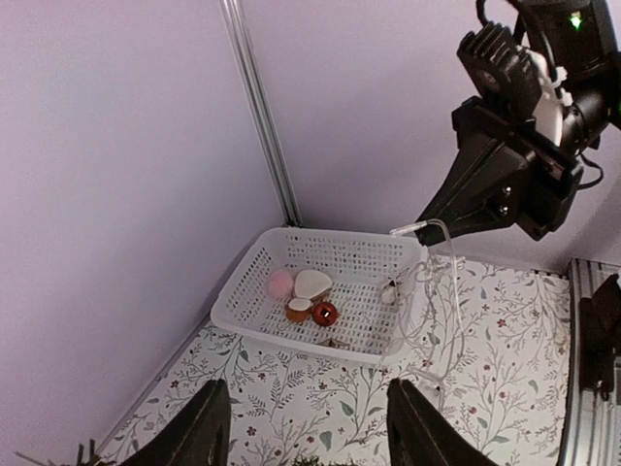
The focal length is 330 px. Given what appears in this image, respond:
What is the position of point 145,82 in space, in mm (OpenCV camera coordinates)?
(-282, -255, 488)

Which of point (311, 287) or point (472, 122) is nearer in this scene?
point (472, 122)

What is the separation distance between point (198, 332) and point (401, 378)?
0.43 metres

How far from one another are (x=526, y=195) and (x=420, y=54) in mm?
436

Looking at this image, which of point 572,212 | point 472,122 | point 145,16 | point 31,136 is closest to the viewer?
point 472,122

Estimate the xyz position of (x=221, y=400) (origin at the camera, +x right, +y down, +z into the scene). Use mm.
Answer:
(-27, 55, 94)

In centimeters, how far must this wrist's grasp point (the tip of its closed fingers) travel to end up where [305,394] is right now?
47.2

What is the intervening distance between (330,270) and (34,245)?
560mm

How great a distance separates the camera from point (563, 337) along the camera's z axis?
45.3 cm

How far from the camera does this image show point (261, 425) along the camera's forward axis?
47.6 cm

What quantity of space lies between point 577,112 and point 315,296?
1.811 feet

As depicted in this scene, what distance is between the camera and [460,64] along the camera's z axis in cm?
48.8

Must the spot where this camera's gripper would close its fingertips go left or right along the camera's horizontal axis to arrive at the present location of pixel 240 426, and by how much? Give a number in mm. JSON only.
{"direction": "left", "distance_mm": 113}

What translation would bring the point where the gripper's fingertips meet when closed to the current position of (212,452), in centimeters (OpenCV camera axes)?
(-2.8, 1.4, -1.4)

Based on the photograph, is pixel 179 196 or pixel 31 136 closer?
pixel 31 136

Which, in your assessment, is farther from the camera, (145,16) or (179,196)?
(179,196)

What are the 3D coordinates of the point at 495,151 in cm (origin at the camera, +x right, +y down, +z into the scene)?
(11.6, -4.8, 17.8)

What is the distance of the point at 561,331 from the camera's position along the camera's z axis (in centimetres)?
46.3

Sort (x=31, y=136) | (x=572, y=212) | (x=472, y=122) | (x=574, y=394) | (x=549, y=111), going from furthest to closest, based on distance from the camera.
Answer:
(x=572, y=212), (x=574, y=394), (x=31, y=136), (x=472, y=122), (x=549, y=111)

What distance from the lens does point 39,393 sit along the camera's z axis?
0.38 meters

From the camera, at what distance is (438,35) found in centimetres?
47.4

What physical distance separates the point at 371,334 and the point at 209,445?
529mm

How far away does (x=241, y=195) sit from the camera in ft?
2.48

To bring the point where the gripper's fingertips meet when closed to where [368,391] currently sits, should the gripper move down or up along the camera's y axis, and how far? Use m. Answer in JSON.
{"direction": "down", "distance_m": 0.213}

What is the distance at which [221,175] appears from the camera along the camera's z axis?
2.272ft

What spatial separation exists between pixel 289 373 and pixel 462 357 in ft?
0.99

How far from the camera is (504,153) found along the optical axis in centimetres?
17.4
